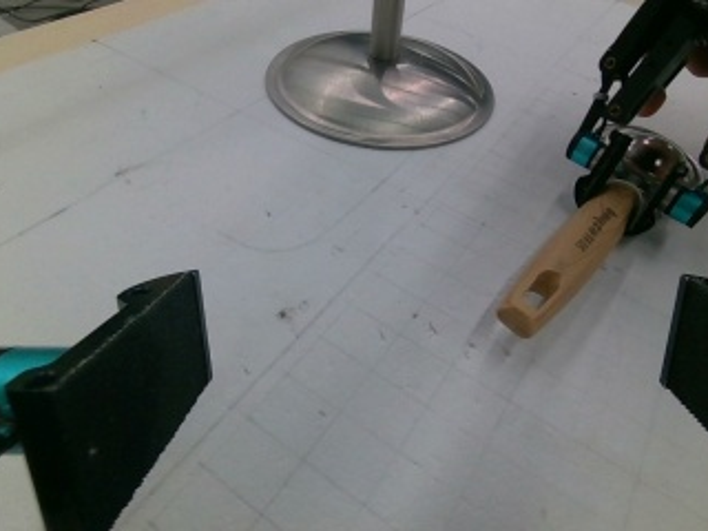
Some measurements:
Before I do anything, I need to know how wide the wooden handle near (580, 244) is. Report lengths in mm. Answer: 22 mm wide.
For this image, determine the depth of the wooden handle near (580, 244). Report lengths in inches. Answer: The camera is 8 in from the wooden handle near (580, 244).
